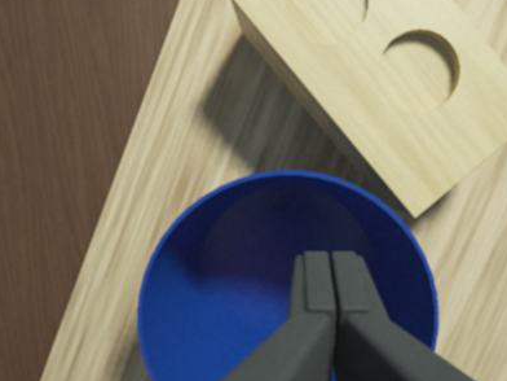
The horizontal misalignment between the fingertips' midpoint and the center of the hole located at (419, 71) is 9.2 centimetres.
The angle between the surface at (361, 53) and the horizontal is 0 deg.
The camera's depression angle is 84 deg.
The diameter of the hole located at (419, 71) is 4.0 centimetres.
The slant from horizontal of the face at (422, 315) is 85 deg.
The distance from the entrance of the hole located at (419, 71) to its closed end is 0.7 centimetres.
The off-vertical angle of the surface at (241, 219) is 90 deg.
